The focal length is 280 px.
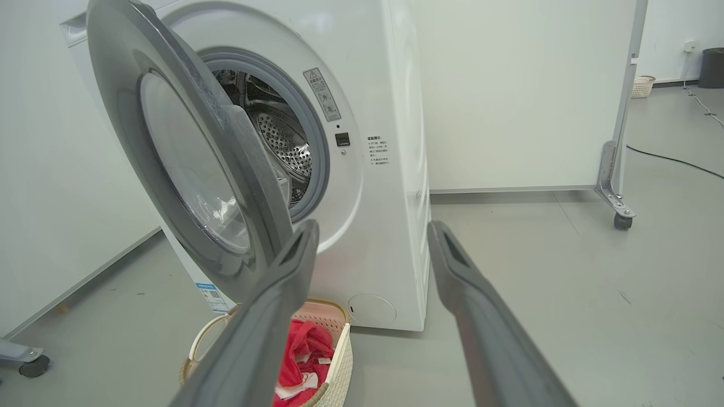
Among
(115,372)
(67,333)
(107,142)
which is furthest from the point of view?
(107,142)

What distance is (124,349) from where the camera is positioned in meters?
0.739

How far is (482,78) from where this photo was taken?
0.831 meters

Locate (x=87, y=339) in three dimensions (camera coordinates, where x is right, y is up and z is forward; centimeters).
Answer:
(-80.7, -35.7, 79.2)

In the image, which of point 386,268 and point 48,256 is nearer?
point 386,268

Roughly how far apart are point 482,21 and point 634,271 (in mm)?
773

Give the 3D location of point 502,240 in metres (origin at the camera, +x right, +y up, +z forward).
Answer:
(0.453, -0.064, 0.882)

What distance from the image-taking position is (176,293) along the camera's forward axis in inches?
36.57

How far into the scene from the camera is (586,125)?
825 millimetres

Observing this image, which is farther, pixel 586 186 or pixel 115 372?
pixel 586 186

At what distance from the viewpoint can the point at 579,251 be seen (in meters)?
0.775

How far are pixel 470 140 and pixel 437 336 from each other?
2.120 feet

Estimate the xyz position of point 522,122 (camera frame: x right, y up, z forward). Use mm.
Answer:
(508, 306, 866)

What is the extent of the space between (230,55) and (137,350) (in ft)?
2.593

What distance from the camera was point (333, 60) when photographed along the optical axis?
372mm

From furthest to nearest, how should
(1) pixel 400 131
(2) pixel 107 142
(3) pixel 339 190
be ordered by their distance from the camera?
(2) pixel 107 142 > (3) pixel 339 190 > (1) pixel 400 131

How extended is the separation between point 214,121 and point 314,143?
0.738ft

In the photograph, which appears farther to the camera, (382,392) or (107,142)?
(107,142)

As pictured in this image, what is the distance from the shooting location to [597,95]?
0.776m

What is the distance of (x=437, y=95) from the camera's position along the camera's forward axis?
0.888 meters

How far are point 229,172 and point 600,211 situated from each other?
3.769ft

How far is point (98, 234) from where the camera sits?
40.41 inches

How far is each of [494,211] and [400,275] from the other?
2.212 ft
